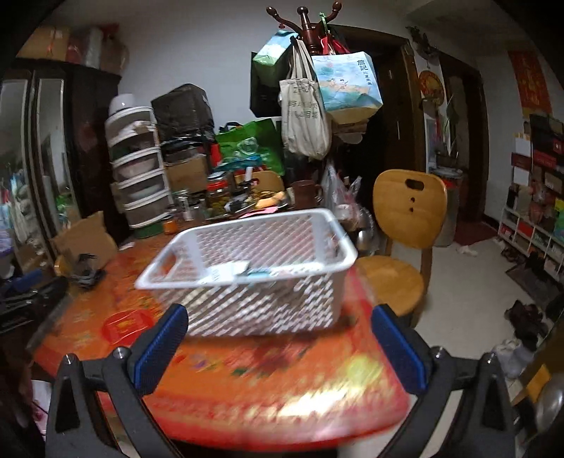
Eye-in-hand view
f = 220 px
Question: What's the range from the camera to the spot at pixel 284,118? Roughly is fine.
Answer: The depth is 37 in.

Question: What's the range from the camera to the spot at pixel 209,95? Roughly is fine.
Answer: The depth is 53 in.

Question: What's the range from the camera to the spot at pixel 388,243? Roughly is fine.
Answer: The depth is 43 in.

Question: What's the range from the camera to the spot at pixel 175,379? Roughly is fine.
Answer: The depth is 10 in.

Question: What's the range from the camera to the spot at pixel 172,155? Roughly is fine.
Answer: The depth is 45 in.

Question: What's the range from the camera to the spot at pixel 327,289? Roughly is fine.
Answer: The depth is 10 in.

